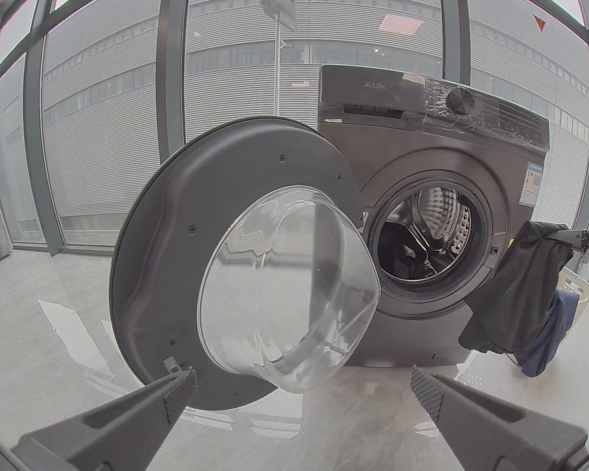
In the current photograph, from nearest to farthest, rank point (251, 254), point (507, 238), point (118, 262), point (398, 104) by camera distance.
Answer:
point (118, 262), point (251, 254), point (398, 104), point (507, 238)

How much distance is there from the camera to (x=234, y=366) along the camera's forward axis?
0.262 meters

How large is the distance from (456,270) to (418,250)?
21.4 centimetres

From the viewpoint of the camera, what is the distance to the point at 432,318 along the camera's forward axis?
1.859 ft

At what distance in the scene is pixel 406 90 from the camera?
0.389 metres

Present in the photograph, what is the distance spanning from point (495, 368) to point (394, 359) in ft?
1.500

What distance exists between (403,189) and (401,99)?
0.187 meters

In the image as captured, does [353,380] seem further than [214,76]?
No

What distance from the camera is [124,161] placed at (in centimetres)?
118.8

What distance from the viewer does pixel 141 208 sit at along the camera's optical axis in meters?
0.178

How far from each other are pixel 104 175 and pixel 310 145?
1616mm

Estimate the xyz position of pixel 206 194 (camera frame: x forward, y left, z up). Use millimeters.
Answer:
(202, 80, 38)

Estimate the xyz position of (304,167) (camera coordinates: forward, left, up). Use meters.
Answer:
(0.289, -0.012, 0.087)

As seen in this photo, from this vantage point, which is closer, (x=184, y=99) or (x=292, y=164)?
(x=292, y=164)

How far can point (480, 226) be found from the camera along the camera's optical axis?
0.472m

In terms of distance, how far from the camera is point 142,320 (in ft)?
0.591

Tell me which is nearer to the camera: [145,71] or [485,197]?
[485,197]

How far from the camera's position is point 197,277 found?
0.706ft

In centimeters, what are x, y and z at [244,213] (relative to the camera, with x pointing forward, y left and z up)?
(23.9, 5.2, 2.4)

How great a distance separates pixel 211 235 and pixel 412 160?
0.434m

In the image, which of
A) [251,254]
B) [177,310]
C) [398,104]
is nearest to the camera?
[177,310]

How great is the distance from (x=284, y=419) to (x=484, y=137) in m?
0.858

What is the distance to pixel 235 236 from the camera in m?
0.235
